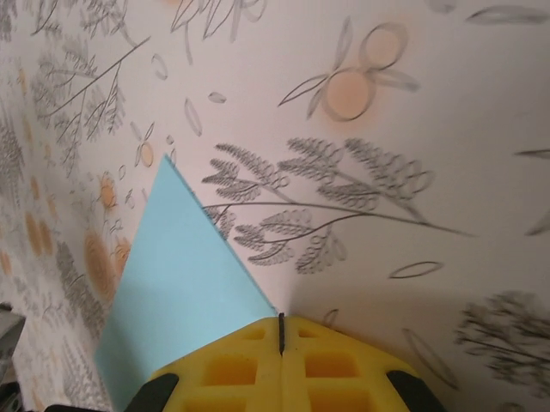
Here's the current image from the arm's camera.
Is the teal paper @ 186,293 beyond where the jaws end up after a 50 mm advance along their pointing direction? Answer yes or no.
no
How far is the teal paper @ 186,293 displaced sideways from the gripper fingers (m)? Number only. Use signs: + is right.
-0.037
